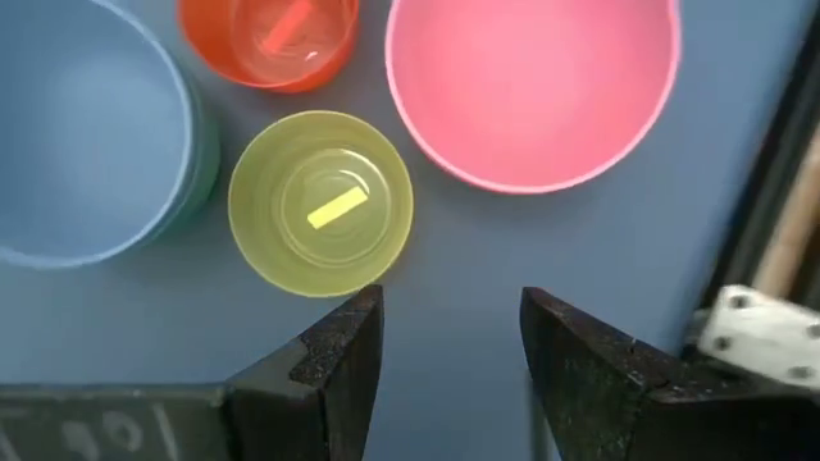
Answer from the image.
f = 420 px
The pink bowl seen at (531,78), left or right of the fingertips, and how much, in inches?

2.5in to the right

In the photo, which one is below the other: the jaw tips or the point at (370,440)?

The point at (370,440)

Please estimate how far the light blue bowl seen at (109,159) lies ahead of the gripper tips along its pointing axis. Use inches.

7.4in

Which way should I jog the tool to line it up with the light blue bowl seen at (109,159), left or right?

Left

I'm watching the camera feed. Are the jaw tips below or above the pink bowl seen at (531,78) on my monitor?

Below

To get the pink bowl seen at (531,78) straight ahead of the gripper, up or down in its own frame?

Up

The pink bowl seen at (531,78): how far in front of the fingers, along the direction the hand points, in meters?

0.172m

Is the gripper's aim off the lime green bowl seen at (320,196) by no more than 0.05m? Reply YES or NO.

NO

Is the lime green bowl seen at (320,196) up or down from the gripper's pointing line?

Down

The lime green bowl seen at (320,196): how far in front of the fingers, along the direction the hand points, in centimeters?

19.5cm

